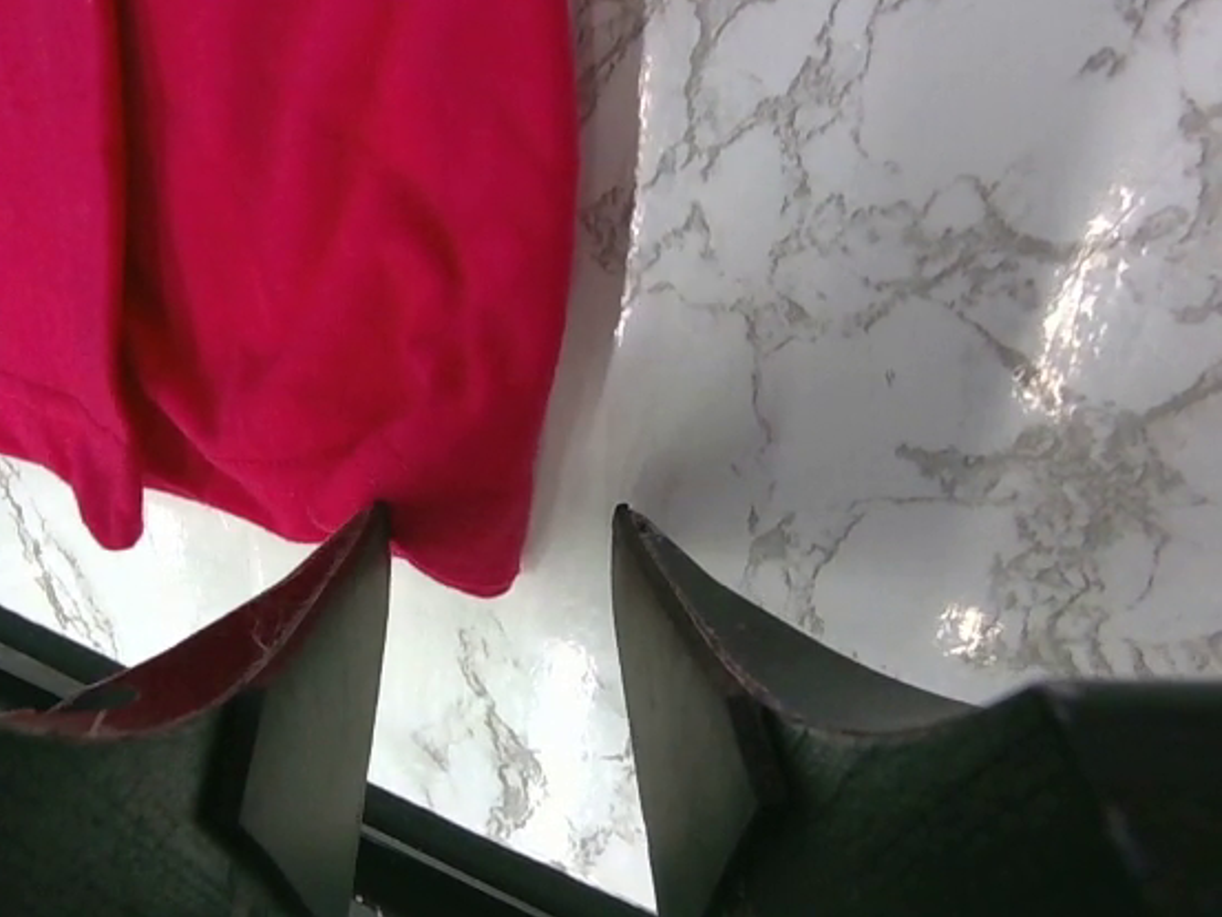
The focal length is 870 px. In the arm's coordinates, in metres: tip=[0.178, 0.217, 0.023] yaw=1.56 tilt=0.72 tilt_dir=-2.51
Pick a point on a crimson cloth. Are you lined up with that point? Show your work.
Crimson cloth: pixel (213, 155)
Spot straight below the gripper: (517, 516)
Offset right in the image ≈ -0.063 m
Offset up in the image ≈ 0.061 m
Image right, in the arm's axes = (cos(yaw), sin(yaw)) = (cos(1.56), sin(1.56)) = (0.011, 1.000)
Image up, in the arm's axes = (-sin(yaw), cos(yaw)) = (-1.000, 0.011)
Move = offset right × image right + offset up × image up = -0.063 × (0.011, 1.000) + 0.061 × (-1.000, 0.011) = (-0.062, -0.062) m
Target = tip + move = (0.178, 0.217) + (-0.062, -0.062) = (0.116, 0.155) m
Distance to move = √((-0.062)² + (-0.062)²) = 0.088 m
Lined up (within 0.02 m)? 0.088 ≥ 0.02, so no
